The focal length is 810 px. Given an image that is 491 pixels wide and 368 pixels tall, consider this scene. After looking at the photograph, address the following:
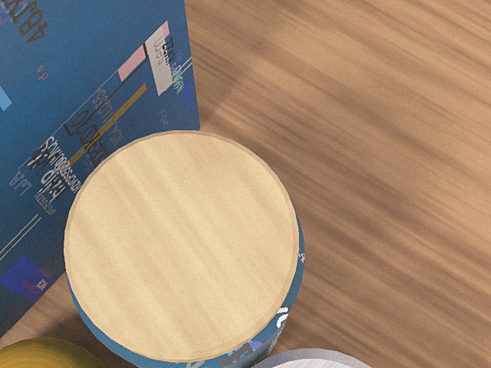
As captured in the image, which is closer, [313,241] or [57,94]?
[57,94]

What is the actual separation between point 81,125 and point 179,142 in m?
0.053

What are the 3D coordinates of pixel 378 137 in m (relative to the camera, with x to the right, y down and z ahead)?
(0.070, -0.024, 0.425)

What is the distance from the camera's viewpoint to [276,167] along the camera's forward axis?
42.0 cm

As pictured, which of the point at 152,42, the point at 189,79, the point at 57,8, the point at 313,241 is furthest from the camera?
the point at 313,241

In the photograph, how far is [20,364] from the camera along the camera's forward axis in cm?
33.3

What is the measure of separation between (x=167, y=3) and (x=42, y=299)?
0.593ft

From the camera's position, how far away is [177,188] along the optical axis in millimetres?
259

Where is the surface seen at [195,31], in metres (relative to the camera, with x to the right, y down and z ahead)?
(-0.028, -0.084, 0.442)

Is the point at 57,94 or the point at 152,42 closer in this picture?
the point at 57,94

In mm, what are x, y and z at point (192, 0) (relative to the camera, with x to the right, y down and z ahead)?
(-30, -102, 448)

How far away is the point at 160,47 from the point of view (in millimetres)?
309

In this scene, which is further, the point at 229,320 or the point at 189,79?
the point at 189,79

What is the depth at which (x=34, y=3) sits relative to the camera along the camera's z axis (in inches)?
8.60

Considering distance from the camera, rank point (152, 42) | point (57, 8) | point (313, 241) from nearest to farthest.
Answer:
point (57, 8) → point (152, 42) → point (313, 241)

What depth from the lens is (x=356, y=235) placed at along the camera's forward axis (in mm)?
410

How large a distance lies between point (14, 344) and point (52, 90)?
0.451 feet

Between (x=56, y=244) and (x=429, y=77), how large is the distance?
8.49 inches

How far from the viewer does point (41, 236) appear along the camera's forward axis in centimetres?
34.3

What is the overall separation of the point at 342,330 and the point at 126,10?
0.204m

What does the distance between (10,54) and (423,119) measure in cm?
25.9

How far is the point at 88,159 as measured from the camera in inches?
12.85

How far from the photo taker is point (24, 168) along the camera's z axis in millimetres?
283
